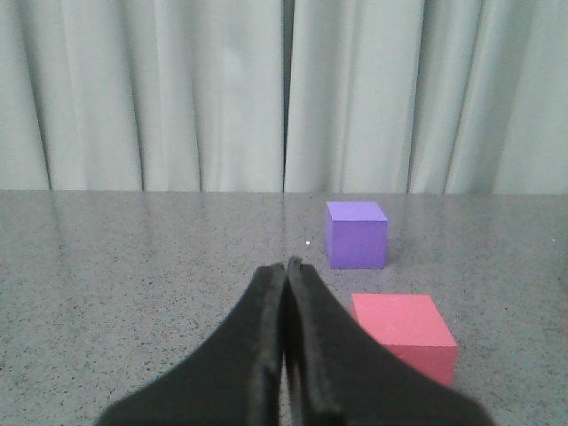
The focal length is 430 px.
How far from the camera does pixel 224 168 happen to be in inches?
29.57

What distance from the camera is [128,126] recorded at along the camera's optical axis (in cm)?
71.5

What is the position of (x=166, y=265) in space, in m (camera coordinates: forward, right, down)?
(0.502, -0.136, 0.083)

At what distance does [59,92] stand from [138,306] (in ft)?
1.470

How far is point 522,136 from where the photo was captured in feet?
2.401

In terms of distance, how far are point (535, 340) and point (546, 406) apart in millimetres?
81

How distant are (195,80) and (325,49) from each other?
21.5cm

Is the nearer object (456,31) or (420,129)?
(456,31)

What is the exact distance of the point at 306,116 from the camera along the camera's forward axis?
72.1 cm

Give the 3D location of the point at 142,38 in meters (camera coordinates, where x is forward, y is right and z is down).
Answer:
(0.687, -0.223, -0.242)

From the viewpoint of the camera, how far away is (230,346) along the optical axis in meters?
0.077

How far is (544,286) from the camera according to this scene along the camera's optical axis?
0.464 m

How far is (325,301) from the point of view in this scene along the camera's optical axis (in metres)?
0.097

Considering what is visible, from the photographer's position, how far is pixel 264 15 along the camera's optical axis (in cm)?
67.3

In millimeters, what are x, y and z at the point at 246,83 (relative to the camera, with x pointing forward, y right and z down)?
(707, -62, -178)

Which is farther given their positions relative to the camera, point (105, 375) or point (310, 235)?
point (310, 235)

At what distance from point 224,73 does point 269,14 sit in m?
0.113

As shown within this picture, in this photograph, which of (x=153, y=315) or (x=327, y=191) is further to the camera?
(x=327, y=191)

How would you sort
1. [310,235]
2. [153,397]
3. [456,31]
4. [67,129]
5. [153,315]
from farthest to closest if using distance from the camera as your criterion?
[67,129], [456,31], [310,235], [153,315], [153,397]

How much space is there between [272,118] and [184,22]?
0.650 ft

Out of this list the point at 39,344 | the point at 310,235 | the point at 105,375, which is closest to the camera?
the point at 105,375

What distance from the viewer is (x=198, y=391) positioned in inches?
2.46

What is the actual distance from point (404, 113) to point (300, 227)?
261 mm
